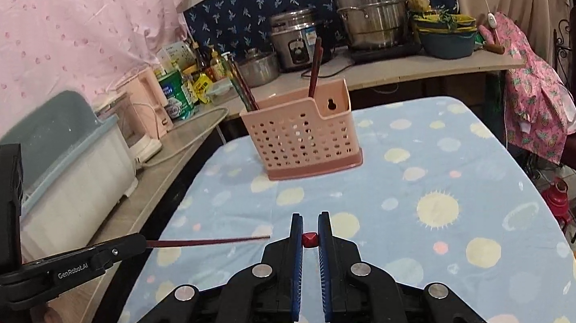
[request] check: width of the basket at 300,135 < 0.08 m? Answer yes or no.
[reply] No
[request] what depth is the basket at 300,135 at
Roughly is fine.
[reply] The depth is 0.42 m.
